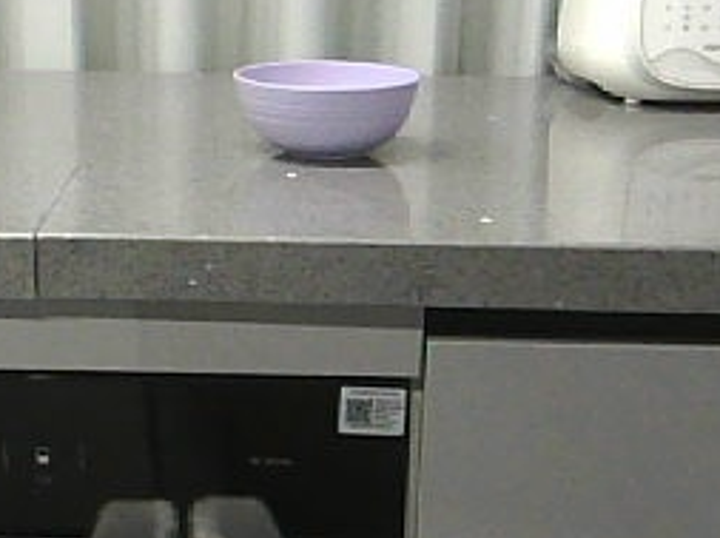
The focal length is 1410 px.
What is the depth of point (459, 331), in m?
0.832
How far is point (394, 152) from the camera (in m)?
1.041
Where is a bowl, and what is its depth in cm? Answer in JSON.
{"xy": [317, 109], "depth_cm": 97.1}
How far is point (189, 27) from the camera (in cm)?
142.8
